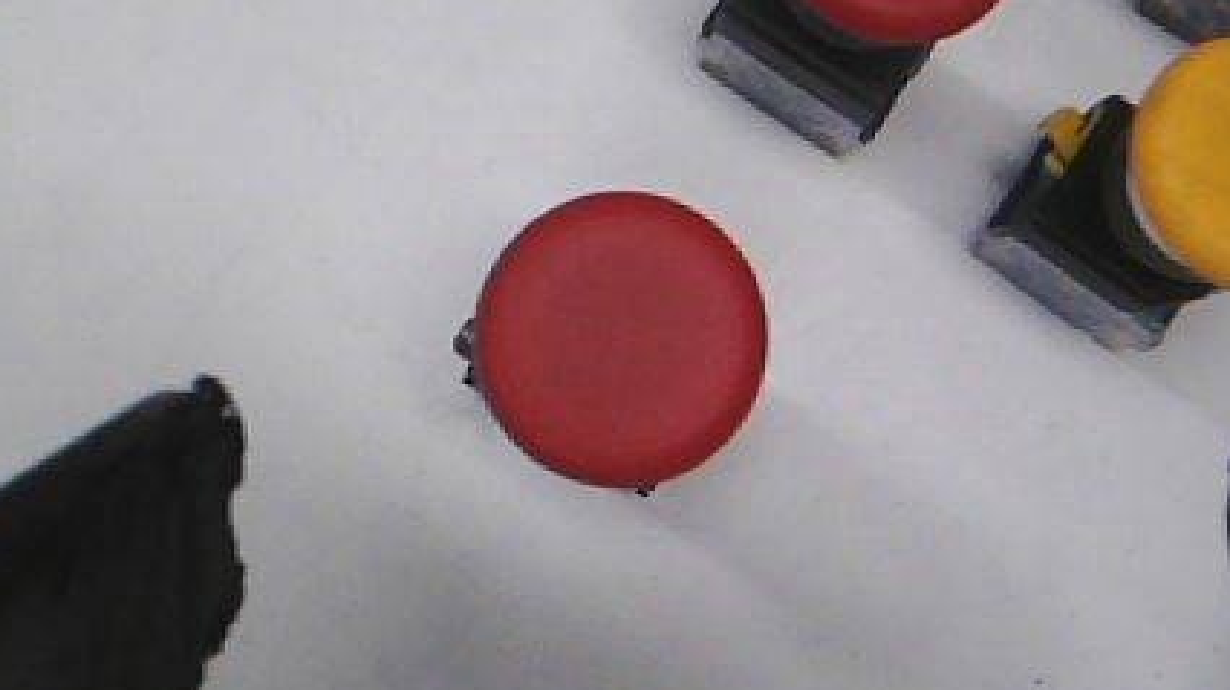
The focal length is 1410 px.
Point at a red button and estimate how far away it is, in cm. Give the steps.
Pixel: (619, 319)
Edges: (555, 470), (685, 209)
Size in the image = √((685 - 555)² + (470 - 209)²) = 292 px
Real size ≈ 3.7 cm
Depth = focal length × real size / size in the image = 1410 × 3.7 / 292 = 17.9 cm
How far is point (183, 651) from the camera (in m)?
0.09
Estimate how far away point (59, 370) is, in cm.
24.0
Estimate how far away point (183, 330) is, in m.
0.24
